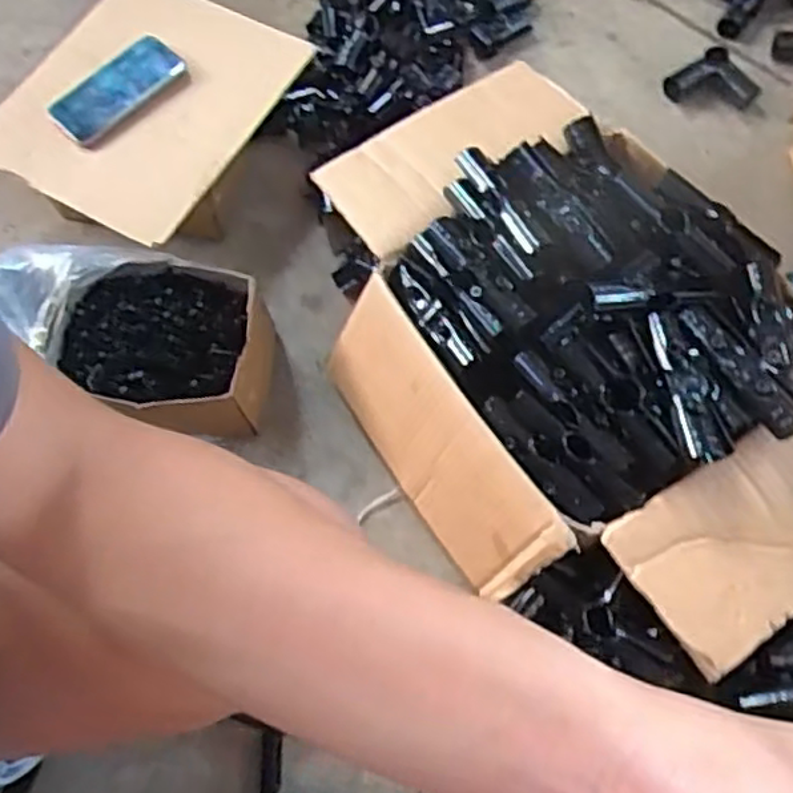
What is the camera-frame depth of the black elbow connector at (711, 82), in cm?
97.0
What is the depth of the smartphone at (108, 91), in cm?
89.1
